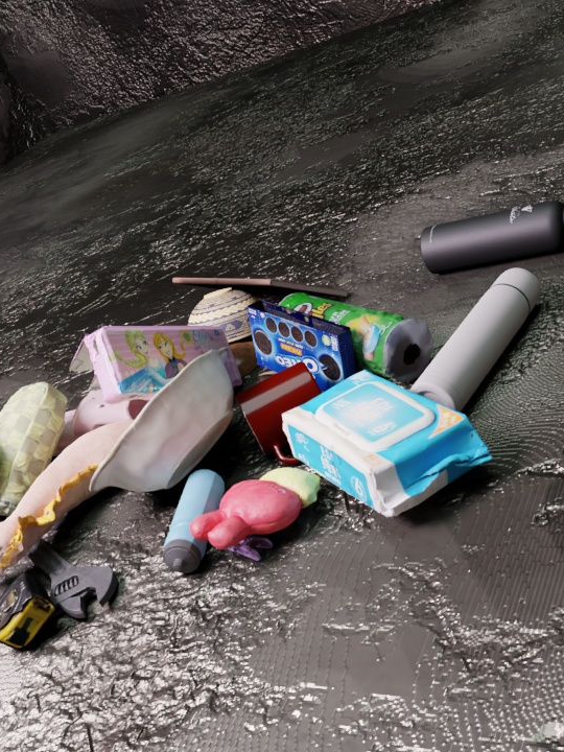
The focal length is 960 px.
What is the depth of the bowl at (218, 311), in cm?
129.3
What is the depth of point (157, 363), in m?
1.085
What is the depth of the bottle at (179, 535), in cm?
94.6
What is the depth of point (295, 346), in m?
1.079
